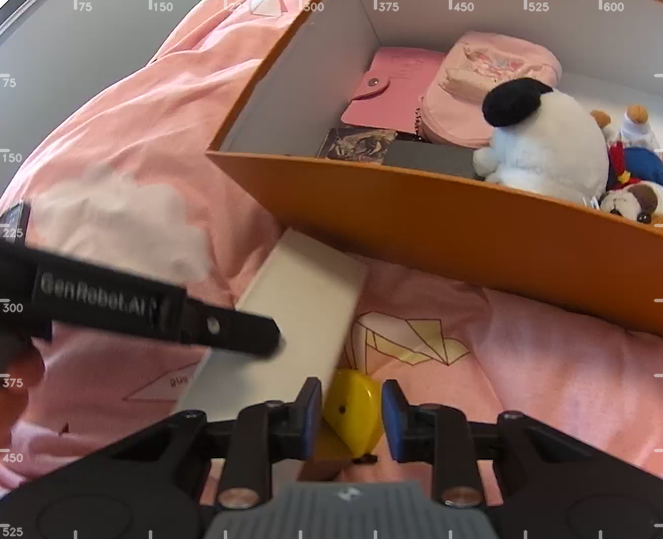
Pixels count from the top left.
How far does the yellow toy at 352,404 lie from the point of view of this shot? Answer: ~21.9 centimeters.
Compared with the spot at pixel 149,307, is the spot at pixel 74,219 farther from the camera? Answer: Yes.
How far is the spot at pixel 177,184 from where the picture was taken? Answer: ~25.1 centimeters.
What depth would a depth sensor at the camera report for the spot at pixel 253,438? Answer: ~7.9 centimeters.
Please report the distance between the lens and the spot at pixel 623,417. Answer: ~13.7 centimeters.
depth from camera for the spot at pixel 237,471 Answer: ~6.3 centimeters.
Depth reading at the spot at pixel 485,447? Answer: ~8.3 centimeters.
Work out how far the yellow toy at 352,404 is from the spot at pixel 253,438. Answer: ~14.9 centimeters.
